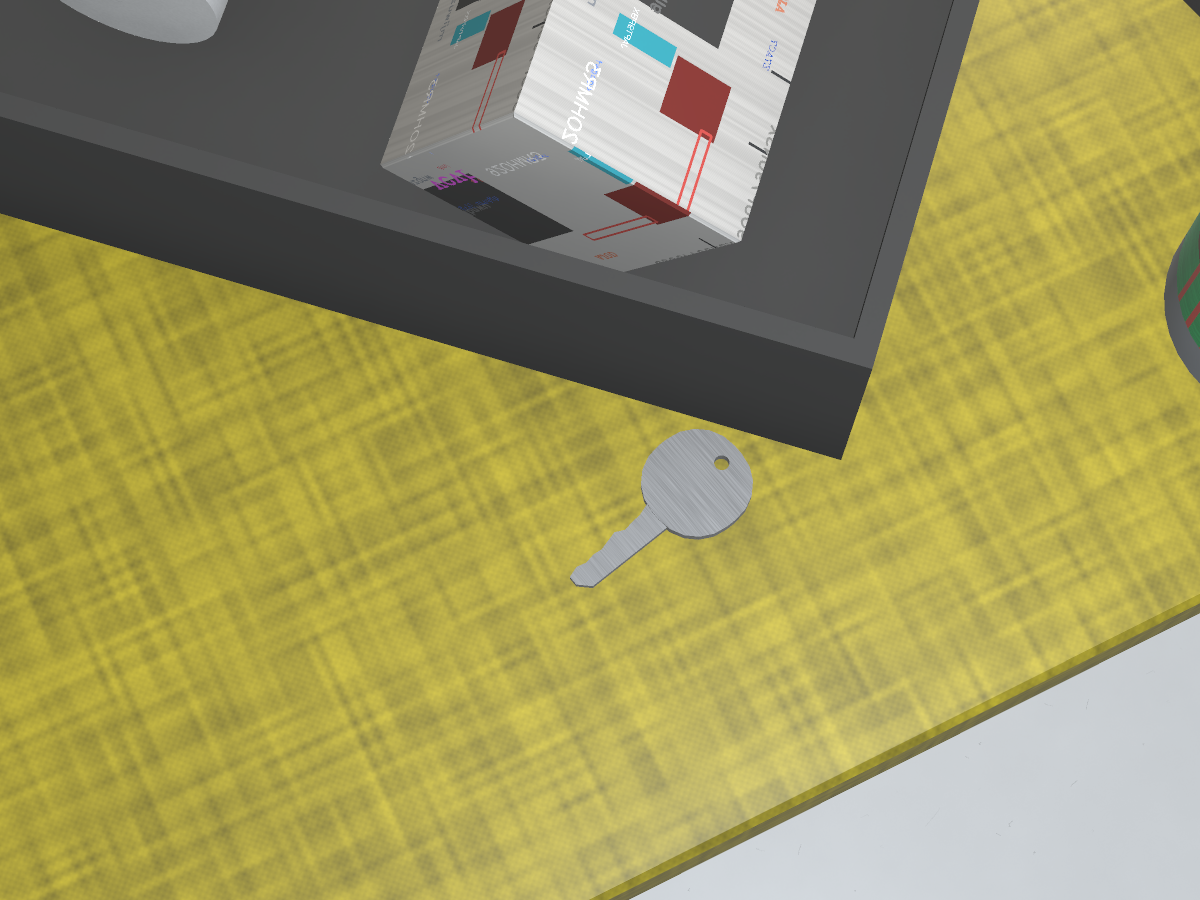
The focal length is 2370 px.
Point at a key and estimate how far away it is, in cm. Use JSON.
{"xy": [678, 499], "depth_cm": 61.3}
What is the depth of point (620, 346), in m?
0.586
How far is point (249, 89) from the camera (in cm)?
64.6
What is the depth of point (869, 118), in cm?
64.3
